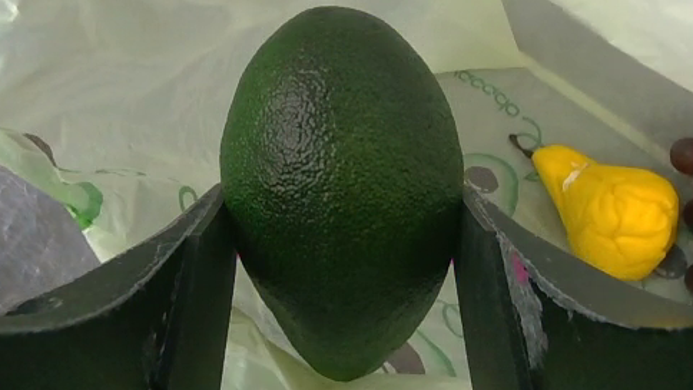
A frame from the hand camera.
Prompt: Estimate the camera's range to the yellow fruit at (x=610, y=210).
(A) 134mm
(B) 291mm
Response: (B) 291mm

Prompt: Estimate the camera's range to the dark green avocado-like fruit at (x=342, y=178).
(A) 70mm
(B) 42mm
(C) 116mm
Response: (C) 116mm

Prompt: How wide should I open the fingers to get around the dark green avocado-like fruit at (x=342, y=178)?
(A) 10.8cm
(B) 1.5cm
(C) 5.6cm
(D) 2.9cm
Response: (C) 5.6cm

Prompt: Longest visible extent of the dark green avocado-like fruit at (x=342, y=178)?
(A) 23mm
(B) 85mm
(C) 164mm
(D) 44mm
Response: (B) 85mm

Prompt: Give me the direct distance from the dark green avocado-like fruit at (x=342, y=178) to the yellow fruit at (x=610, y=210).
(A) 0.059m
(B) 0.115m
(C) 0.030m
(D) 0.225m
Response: (D) 0.225m

